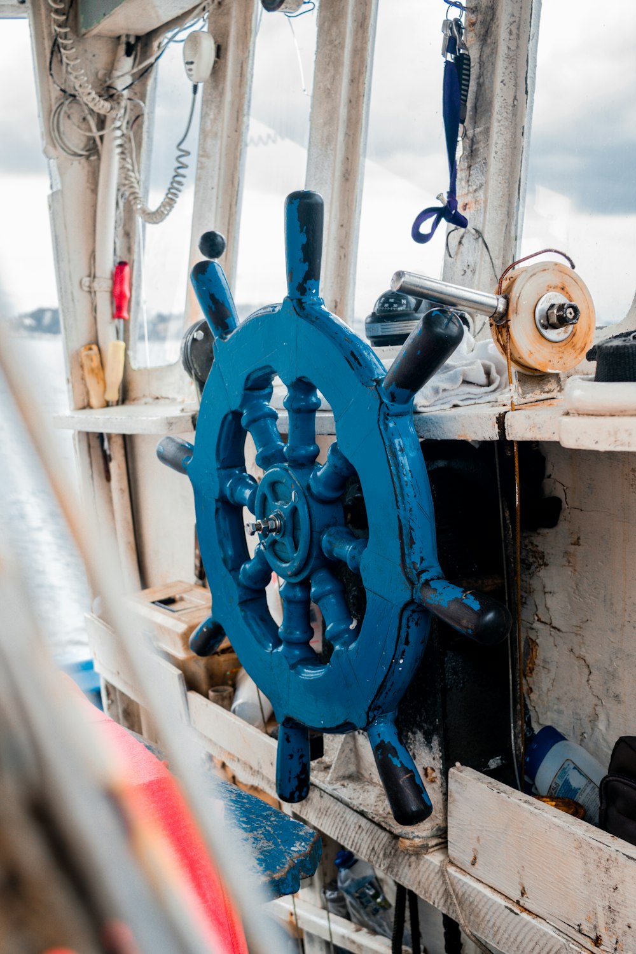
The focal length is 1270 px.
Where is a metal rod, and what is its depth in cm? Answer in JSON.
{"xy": [451, 294], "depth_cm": 159.1}
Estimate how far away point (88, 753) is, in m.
0.97
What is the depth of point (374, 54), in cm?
218.5
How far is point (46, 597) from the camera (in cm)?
98.5
